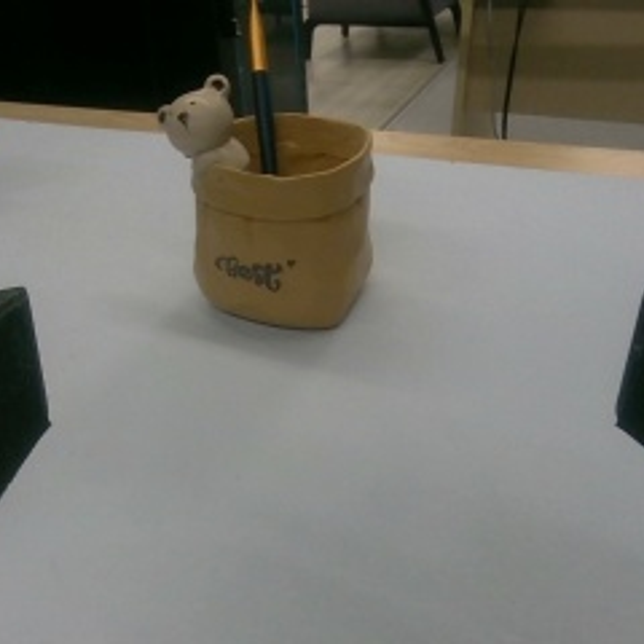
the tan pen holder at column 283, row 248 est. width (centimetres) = 7.3
